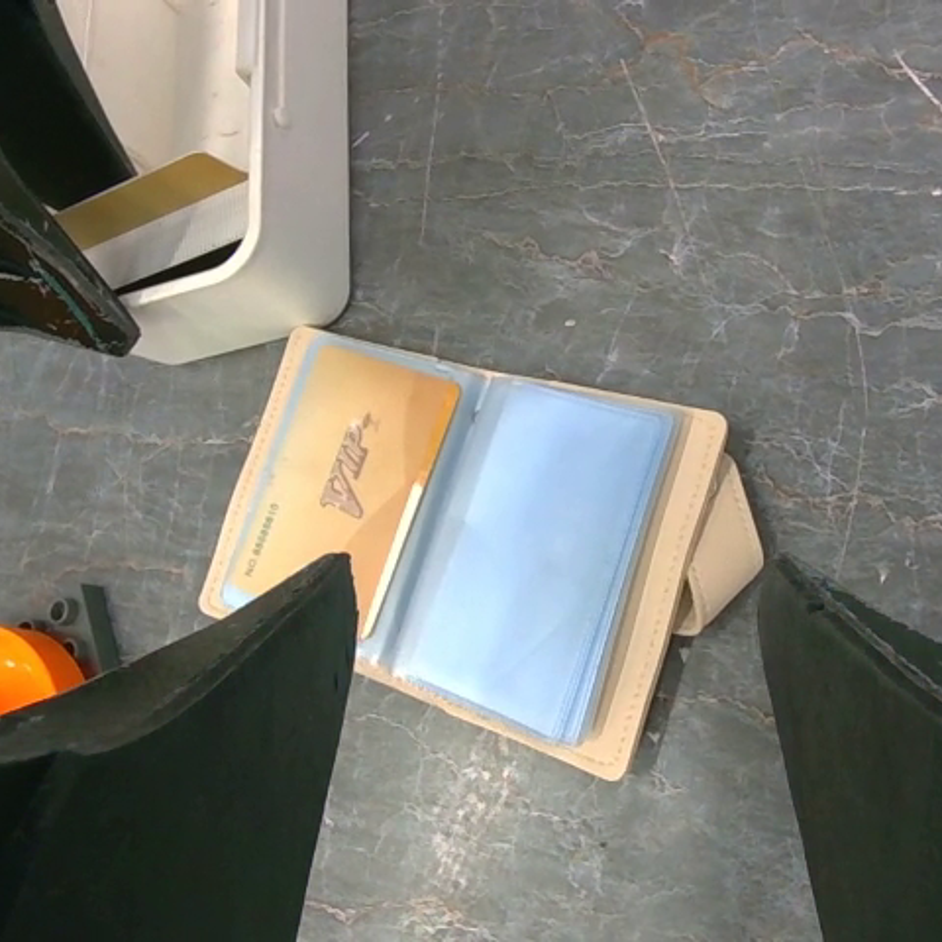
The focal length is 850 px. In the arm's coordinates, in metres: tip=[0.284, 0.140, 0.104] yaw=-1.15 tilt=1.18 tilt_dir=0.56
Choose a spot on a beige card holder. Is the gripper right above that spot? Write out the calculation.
Beige card holder: pixel (699, 554)
Going straight down, the gripper lands at: (657, 617)
Offset right in the picture ≈ 0.011 m
Offset up in the picture ≈ 0.016 m
Picture right, in the arm's axes = (cos(yaw), sin(yaw)) = (cos(-1.15), sin(-1.15)) = (0.408, -0.913)
Picture up, in the arm's axes = (-sin(yaw), cos(yaw)) = (0.913, 0.408)
Move = offset right · picture right + offset up · picture up = 0.011 · (0.408, -0.913) + 0.016 · (0.913, 0.408) = (0.019, -0.004) m
New position = tip + move = (0.284, 0.140) + (0.019, -0.004) = (0.303, 0.136) m
Distance to move = √(0.019² + (-0.004)²) = 0.019 m
Lined up (within 0.02 m)? 0.019 < 0.02, so yes
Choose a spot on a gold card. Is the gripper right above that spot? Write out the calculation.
Gold card: pixel (358, 446)
Going straight down, the gripper lands at: (657, 617)
Offset right in the picture ≈ -0.097 m
Offset up in the picture ≈ 0.058 m
Picture right, in the arm's axes = (cos(yaw), sin(yaw)) = (cos(-1.15), sin(-1.15)) = (0.408, -0.913)
Picture up, in the arm's axes = (-sin(yaw), cos(yaw)) = (0.913, 0.408)
Move = offset right · picture right + offset up · picture up = -0.097 · (0.408, -0.913) + 0.058 · (0.913, 0.408) = (0.013, 0.112) m
New position = tip + move = (0.284, 0.140) + (0.013, 0.112) = (0.297, 0.252) m
Distance to move = √(0.013² + 0.112²) = 0.113 m
Lined up (within 0.02 m)? 0.113 ≥ 0.02, so no
